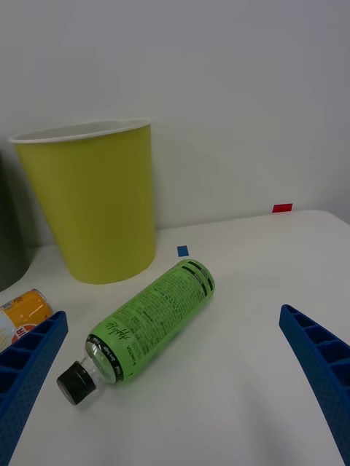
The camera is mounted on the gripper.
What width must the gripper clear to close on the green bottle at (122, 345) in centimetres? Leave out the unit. 6.2
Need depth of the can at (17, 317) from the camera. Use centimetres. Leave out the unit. 33.7
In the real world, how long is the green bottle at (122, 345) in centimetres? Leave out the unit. 20.4
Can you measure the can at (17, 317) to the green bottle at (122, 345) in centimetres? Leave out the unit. 15.2
